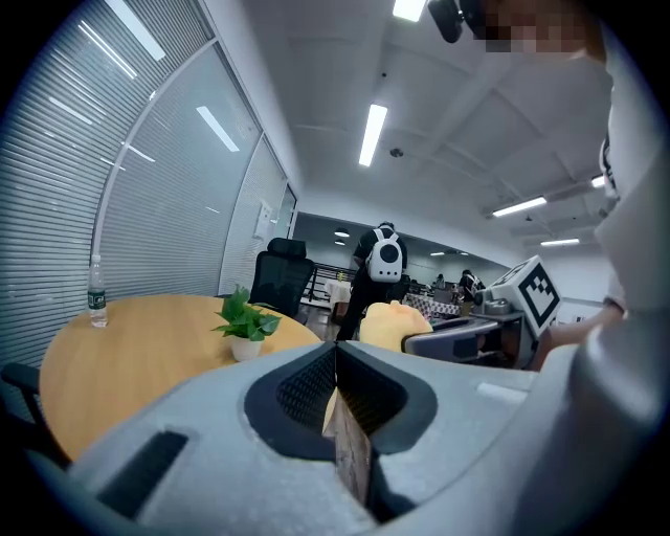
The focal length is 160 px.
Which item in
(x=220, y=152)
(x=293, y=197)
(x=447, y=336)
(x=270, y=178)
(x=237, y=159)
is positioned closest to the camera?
(x=447, y=336)

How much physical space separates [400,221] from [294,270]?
130.54 inches

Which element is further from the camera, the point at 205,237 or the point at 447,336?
the point at 205,237

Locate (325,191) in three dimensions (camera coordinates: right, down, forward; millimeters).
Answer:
(-244, -1812, 3633)

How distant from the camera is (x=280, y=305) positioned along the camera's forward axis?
124.4cm

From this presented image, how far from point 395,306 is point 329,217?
376.1cm

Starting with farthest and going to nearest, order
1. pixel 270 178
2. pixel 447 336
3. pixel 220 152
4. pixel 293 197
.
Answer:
pixel 293 197
pixel 270 178
pixel 220 152
pixel 447 336

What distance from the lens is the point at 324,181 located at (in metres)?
3.57

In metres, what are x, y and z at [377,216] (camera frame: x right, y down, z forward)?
(1.040, -1.212, 3.720)

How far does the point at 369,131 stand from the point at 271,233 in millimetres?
2164

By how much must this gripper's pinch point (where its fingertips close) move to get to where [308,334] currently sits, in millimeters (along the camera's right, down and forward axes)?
(-139, 285, 618)

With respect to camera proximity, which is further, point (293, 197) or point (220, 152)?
point (293, 197)

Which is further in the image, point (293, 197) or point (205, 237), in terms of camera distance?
point (293, 197)

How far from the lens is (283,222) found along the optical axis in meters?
3.19

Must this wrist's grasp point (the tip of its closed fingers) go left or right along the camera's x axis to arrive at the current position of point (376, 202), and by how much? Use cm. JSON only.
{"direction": "right", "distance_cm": 100.0}

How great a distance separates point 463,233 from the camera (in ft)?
12.12

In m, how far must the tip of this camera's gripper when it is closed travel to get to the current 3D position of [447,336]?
0.11

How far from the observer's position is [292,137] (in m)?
2.23

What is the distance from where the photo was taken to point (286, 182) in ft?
8.57

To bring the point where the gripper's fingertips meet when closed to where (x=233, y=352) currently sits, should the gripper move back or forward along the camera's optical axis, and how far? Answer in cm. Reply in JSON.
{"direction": "forward", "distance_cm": 30.2}

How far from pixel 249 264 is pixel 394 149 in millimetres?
2687

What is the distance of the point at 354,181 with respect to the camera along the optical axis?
353.9cm

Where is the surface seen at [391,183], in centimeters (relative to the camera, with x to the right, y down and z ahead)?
(136.5, -199.8, 349.4)

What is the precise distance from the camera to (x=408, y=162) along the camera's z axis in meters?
2.84

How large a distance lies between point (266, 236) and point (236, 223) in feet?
2.80

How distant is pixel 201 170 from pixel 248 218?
88.8 cm

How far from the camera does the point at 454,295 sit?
9.061ft
